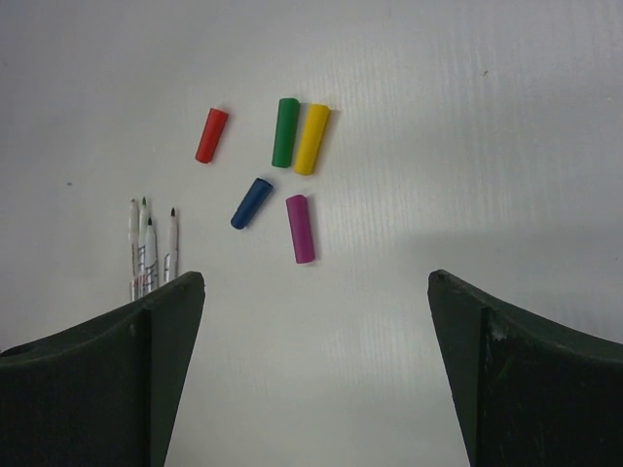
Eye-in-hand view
**if the gripper stays where it is, does the red cap at (217,117) have to go left to line up with it?
A. Yes
B. No**
B

**If the gripper's fingertips can go 200 mm, is the blue cap at (260,189) too far away to reach in a straight line?
A. No
B. Yes**
A

**right or left: where does the yellow cap at (316,112) have to go to get to the red cap at (217,117)?
A. left
B. right**
A

**Is the gripper positioned left of the purple cap at (297,203)?
A. Yes
B. No**
B

**Relative to where the blue cap at (260,189) is in the frame, is the yellow cap at (316,112) up or down?
A. down
B. up**
B

